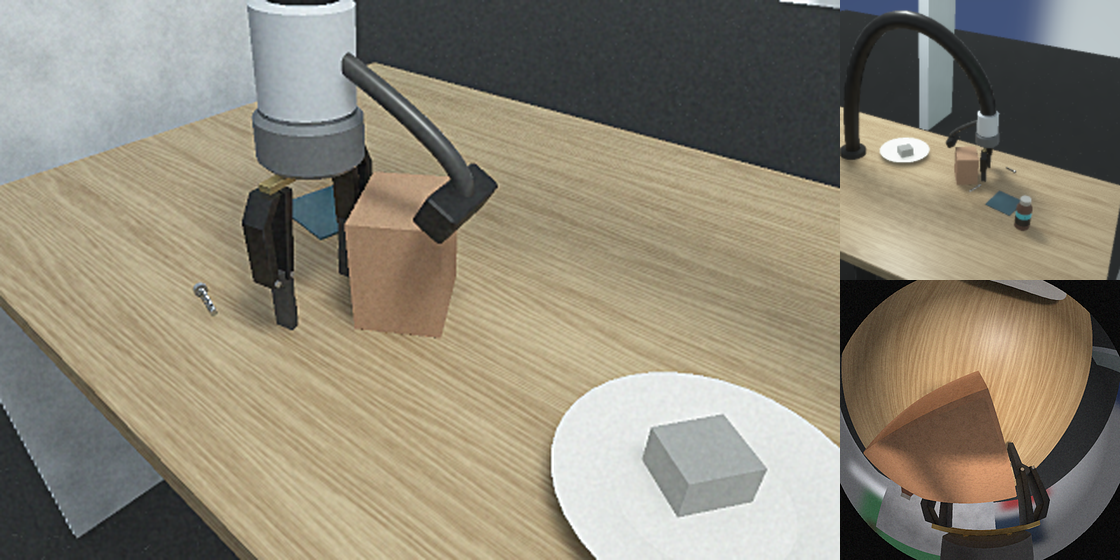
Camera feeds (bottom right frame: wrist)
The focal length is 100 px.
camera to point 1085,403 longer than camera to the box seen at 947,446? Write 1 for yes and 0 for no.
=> 1
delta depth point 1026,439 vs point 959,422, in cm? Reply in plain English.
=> 13.4 centimeters farther.
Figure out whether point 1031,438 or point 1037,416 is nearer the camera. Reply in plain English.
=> Going with point 1037,416.
